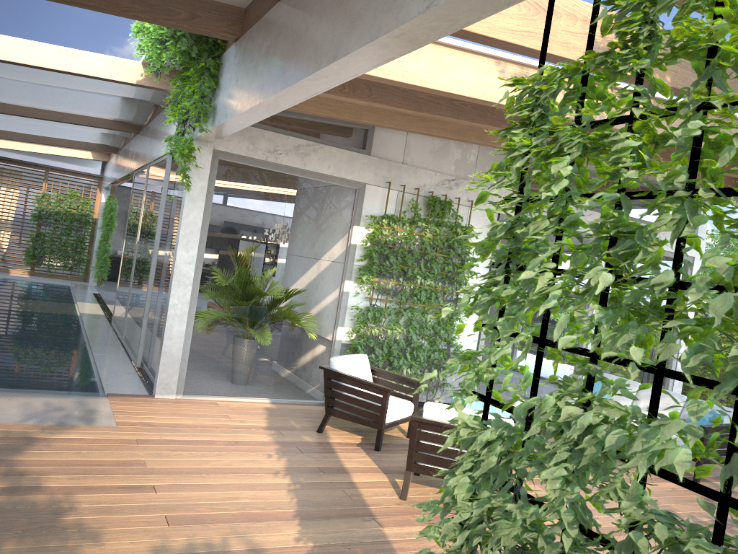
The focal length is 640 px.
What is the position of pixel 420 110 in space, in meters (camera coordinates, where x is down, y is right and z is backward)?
(-1.61, 0.50, -6.18)

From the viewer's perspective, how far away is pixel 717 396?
1327 mm

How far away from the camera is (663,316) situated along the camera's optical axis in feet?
4.88

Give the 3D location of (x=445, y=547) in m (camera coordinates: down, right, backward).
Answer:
(0.87, 0.25, -2.05)

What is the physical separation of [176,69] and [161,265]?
7.77ft

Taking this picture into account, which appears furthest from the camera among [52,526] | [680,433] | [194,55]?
[194,55]

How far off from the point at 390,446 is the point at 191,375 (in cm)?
228

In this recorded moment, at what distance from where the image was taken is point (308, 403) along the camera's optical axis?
7.43 metres

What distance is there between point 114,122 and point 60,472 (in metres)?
8.45

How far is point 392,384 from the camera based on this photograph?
676 centimetres

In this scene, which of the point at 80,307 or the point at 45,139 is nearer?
the point at 80,307

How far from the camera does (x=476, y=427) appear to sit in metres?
1.99

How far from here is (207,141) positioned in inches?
261

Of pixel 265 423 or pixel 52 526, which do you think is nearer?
pixel 52 526

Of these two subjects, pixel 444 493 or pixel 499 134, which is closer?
pixel 499 134

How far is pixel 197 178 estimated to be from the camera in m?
6.63

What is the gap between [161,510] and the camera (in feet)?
13.0

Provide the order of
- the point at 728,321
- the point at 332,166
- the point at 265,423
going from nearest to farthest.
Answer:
the point at 728,321 → the point at 265,423 → the point at 332,166

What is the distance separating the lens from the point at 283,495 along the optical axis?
178 inches

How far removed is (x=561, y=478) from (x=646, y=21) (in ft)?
3.93

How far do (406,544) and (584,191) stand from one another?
2942 mm

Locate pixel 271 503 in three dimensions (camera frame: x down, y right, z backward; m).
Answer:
(1.53, -0.66, -4.34)

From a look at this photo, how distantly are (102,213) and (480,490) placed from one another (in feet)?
57.3
